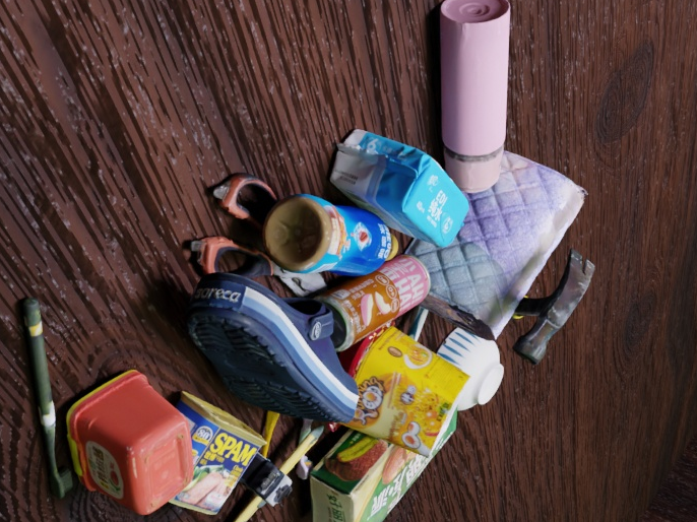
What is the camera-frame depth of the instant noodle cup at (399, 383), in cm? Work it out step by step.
Edges: (348, 368), (456, 411)
Real size across the view ≈ 12.1 cm
Size in the image = √((456 − 348)² + (411 − 368)²) = 116 px
Focal length ≈ 930 px
Depth = focal length × real size / size in the image = 930 × 12.1 / 116 = 97.0 cm
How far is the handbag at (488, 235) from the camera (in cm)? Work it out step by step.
Edges: (538, 163), (446, 302)
Real size across the view ≈ 18.3 cm
Size in the image = √((538 − 446)² + (302 − 163)²) = 167 px
Depth = focal length × real size / size in the image = 930 × 18.3 / 167 = 101.9 cm
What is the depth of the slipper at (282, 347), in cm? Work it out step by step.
Edges: (186, 325), (356, 383)
Real size across the view ≈ 15.6 cm
Size in the image = √((356 − 186)² + (383 − 325)²) = 180 px
Depth = focal length × real size / size in the image = 930 × 15.6 / 180 = 80.6 cm
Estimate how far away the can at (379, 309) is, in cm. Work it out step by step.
Edges: (334, 319), (429, 275)
Real size across the view ≈ 10.5 cm
Size in the image = √((429 − 334)² + (319 − 275)²) = 105 px
Depth = focal length × real size / size in the image = 930 × 10.5 / 105 = 93.0 cm
